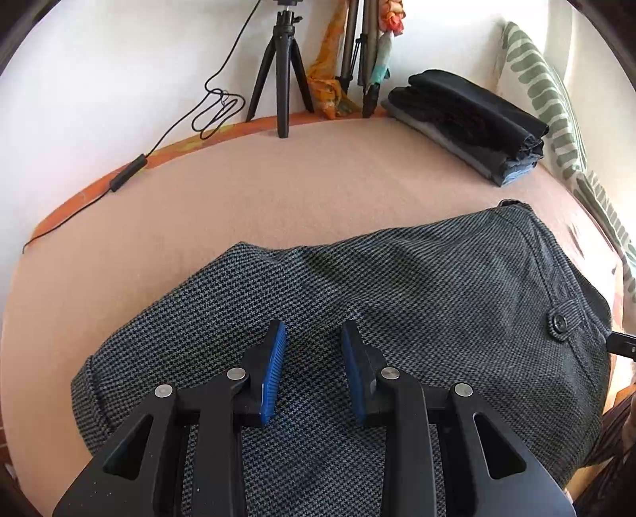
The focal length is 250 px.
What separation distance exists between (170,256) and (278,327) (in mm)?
118

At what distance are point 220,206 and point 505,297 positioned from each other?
0.231 metres

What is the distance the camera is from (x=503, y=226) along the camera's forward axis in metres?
0.152

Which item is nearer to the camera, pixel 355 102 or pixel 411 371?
pixel 411 371

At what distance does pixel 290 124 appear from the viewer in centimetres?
31.8

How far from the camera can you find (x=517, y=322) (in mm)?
113

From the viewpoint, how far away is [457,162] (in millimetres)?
272

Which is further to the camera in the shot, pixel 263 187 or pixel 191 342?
pixel 263 187

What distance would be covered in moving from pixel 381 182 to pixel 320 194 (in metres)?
0.065

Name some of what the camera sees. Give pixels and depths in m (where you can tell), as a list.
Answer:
- tripod [280, 75]: 0.243 m
- beige blanket [278, 186]: 0.217 m
- cable [128, 173]

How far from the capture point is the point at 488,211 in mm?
166

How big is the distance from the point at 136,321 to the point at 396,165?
0.277m

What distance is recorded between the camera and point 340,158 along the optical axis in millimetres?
252

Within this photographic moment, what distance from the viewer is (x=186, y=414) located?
5.8 cm

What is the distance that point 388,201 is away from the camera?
0.209 meters

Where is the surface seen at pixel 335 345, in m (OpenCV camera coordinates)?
(0.010, 0.038, 0.111)

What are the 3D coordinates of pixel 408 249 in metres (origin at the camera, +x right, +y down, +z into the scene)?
(0.056, -0.009, 0.138)

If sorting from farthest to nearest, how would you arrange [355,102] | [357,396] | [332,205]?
[355,102] > [332,205] > [357,396]
